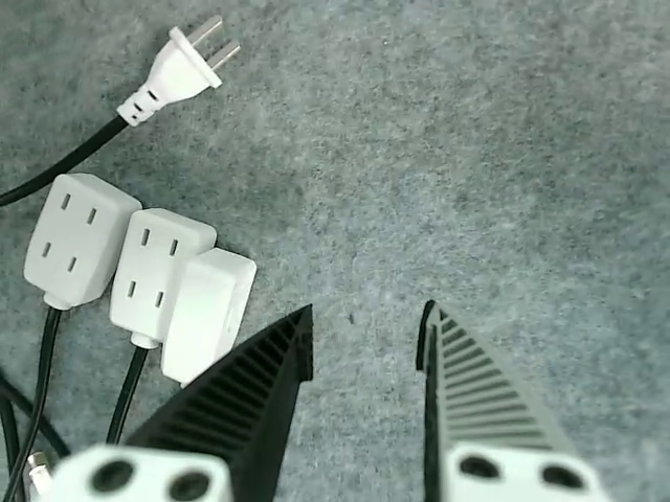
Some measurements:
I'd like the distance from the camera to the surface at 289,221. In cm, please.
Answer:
19.1 cm
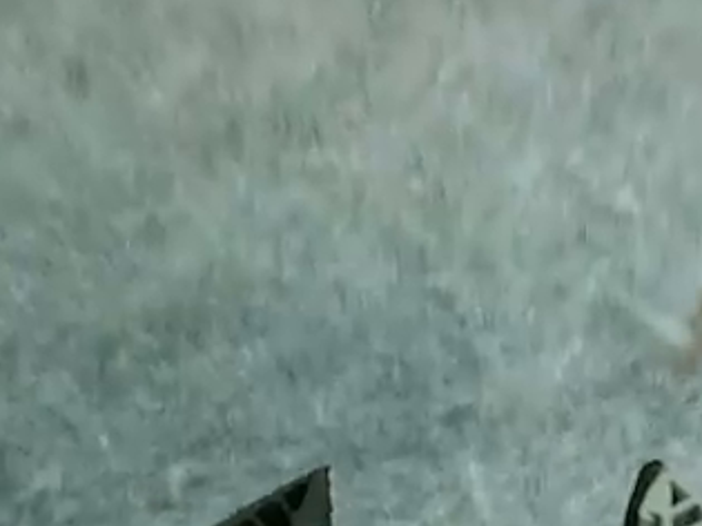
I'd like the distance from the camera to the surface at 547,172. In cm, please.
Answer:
19.1 cm
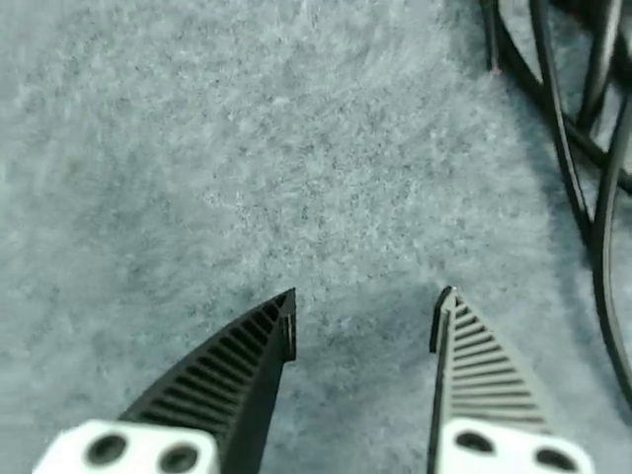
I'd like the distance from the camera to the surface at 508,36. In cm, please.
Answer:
12.0 cm
